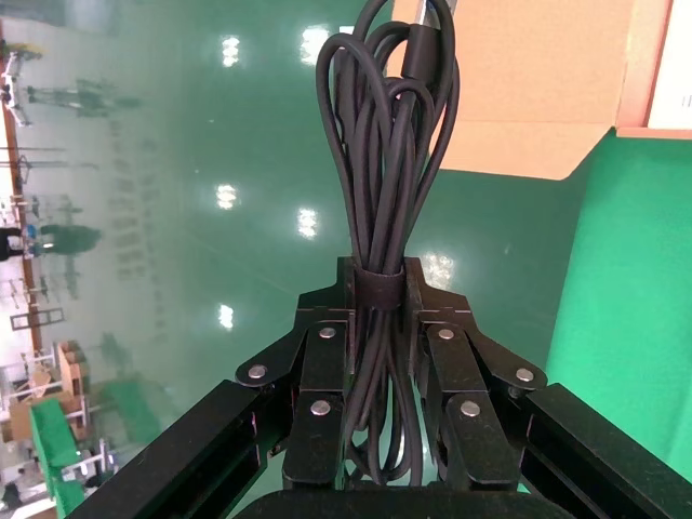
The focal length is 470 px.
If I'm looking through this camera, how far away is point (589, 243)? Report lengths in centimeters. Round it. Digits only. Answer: 38
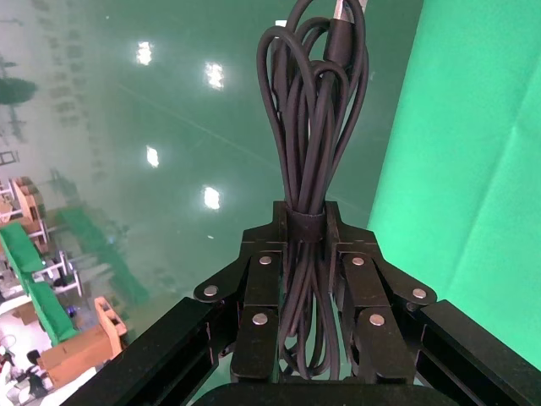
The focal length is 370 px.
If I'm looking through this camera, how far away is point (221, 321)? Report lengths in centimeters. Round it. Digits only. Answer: 11
